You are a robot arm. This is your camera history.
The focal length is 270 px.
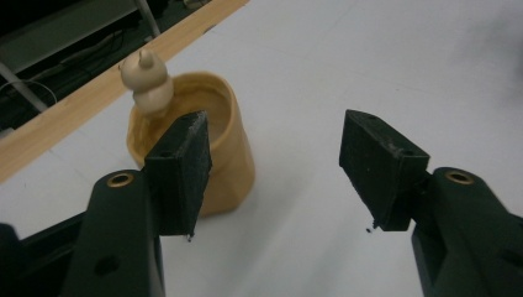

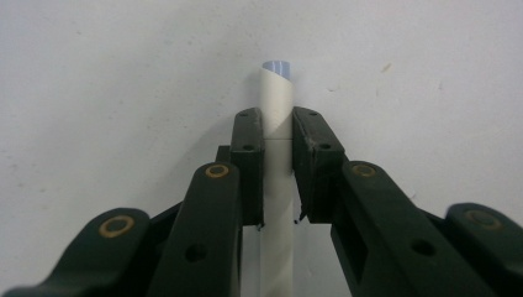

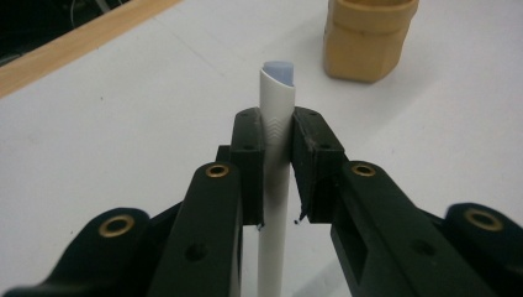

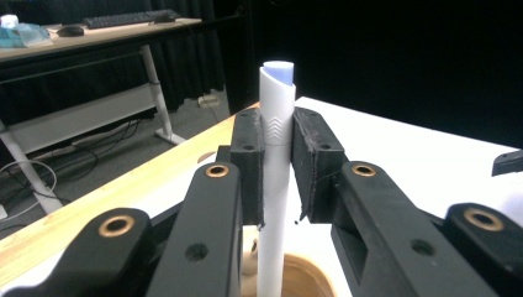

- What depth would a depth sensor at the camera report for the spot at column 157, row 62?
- About 195.5 cm.
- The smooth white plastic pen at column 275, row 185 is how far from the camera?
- Close to 11.7 cm.
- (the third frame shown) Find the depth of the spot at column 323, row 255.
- Approximately 18.0 cm.
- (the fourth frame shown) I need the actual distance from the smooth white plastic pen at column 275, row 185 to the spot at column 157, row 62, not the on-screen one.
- Straight line: 209.3 cm.
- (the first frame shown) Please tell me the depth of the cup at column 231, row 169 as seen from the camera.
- Roughly 17.0 cm from the viewpoint.
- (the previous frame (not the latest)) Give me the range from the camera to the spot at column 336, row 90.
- About 25.1 cm from the camera.
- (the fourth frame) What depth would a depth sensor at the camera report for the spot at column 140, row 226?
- 6.0 cm or so.
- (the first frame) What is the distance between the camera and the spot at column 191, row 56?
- Roughly 33.5 cm.
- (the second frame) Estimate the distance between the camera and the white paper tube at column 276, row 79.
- It's about 9.7 cm away.
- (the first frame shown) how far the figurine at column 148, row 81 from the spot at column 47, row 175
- Estimated: 16.9 cm.
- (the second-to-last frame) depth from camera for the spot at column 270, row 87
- Approximately 10.1 cm.
